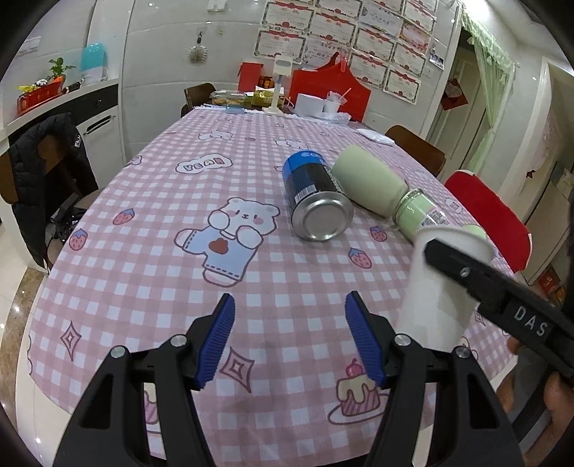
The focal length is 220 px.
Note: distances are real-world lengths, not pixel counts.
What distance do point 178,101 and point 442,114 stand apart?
7.960 feet

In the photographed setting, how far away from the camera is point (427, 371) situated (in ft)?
0.20

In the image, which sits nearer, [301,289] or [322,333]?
[322,333]

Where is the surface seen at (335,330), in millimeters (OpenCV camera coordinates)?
(39, 75, 171)

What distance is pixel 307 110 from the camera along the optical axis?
2.701ft

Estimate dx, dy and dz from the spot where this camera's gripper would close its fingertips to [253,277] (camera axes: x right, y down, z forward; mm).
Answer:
(-31, -1, 63)

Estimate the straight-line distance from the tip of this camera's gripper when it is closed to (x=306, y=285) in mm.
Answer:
71

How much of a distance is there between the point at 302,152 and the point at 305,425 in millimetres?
289

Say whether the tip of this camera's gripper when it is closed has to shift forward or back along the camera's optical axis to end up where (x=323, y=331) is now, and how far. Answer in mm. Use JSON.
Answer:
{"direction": "forward", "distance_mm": 38}

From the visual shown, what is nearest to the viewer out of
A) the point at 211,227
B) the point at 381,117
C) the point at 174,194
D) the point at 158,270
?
the point at 158,270

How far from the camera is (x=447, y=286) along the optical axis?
11.4 cm

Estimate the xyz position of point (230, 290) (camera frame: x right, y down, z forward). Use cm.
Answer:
(-4.9, 4.3, 17.8)

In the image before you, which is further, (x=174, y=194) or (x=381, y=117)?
(x=381, y=117)

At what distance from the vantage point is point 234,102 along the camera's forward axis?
2.385 ft

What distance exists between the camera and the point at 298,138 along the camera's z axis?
1.747 ft

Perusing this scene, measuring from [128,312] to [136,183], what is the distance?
0.21 metres

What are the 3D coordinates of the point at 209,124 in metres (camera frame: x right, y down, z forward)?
(-0.214, -0.310, 0.509)

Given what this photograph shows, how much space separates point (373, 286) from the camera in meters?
0.21

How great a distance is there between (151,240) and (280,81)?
2.424 ft

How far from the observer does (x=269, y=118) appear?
65.9cm

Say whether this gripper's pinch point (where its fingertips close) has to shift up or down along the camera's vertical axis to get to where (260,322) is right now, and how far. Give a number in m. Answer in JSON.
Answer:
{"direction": "down", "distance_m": 0.029}

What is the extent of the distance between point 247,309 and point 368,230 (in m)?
0.20

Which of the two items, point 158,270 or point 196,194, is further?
point 196,194

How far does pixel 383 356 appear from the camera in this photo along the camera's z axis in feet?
0.23

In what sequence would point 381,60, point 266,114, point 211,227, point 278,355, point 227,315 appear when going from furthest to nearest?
1. point 381,60
2. point 266,114
3. point 211,227
4. point 278,355
5. point 227,315

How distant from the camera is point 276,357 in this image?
0.14m

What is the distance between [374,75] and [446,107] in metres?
1.30
